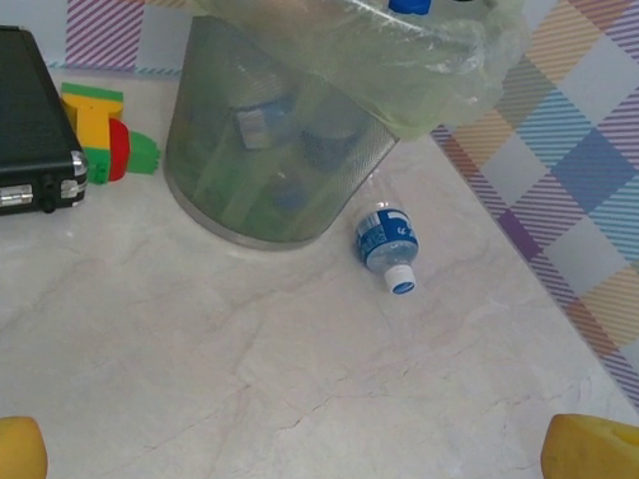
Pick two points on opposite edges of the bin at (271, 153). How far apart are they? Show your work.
Real size ≈ 27.8 cm
Opposite edges: (178, 99), (497, 99)
Size in pixels = 497 - 178 = 319 px
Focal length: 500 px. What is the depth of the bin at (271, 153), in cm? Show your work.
Depth = focal length * real size / size in pixels = 500 * 27.8 / 319 = 43.6 cm
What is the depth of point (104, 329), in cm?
42.1
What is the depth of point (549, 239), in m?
0.771
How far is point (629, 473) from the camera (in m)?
0.071
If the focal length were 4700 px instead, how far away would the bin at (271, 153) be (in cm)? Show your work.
Depth = focal length * real size / size in pixels = 4700 * 27.8 / 319 = 409.6 cm
